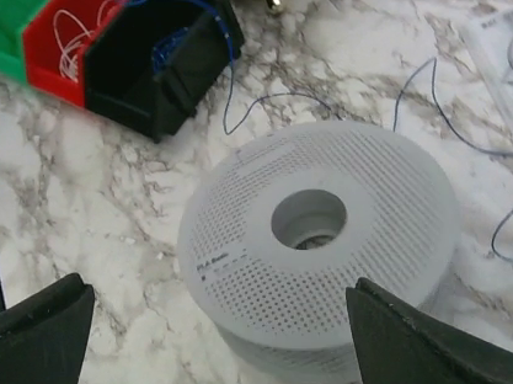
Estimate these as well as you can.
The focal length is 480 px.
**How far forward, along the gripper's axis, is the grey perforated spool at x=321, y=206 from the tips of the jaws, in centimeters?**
17.4

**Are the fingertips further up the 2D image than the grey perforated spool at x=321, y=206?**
no

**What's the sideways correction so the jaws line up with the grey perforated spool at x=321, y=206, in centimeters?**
right by 7.3

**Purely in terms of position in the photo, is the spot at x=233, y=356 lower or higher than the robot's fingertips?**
lower

